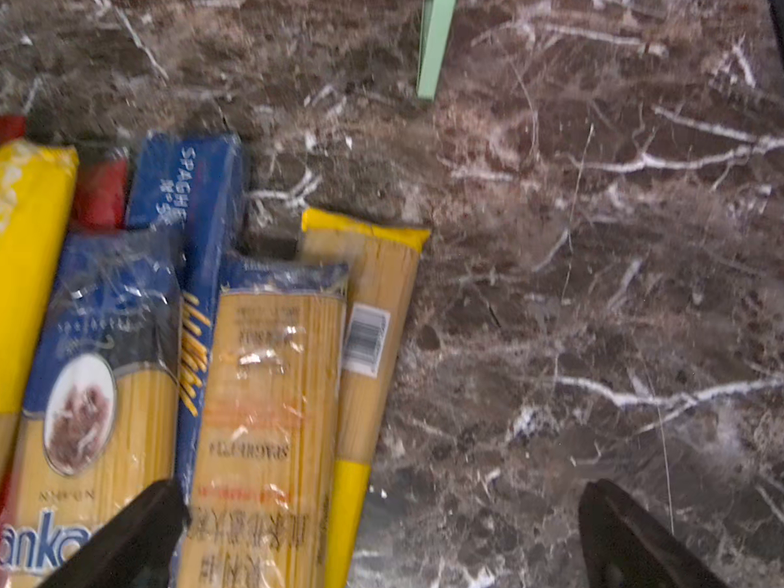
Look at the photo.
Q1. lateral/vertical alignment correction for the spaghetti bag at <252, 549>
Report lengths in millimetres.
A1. Left 60 millimetres, down 129 millimetres

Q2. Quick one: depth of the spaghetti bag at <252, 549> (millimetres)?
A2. About 213 millimetres

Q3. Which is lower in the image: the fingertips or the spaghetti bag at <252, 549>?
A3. The spaghetti bag at <252, 549>

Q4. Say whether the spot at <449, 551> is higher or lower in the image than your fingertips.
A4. Lower

